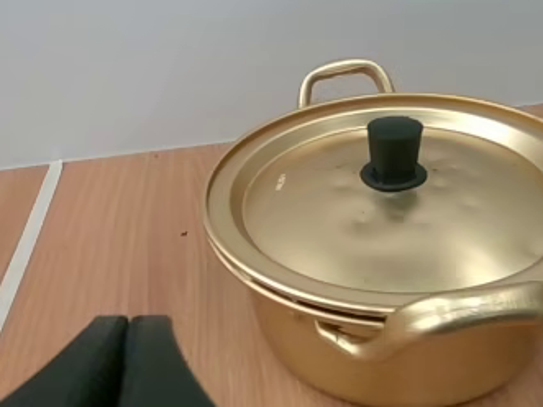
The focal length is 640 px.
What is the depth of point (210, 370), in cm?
30.0
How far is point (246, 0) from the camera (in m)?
0.441
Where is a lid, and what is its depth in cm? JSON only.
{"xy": [345, 205], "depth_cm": 26.7}
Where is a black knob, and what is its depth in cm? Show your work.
Location: (392, 171)
Endpoints: (393, 117), (393, 191)
Size in the image = 191 − 117 = 74 px
Actual size ≈ 3.1 cm
Distance = focal length × actual size / size in the image = 640 × 3.1 / 74 = 26.8 cm
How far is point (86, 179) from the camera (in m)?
0.480
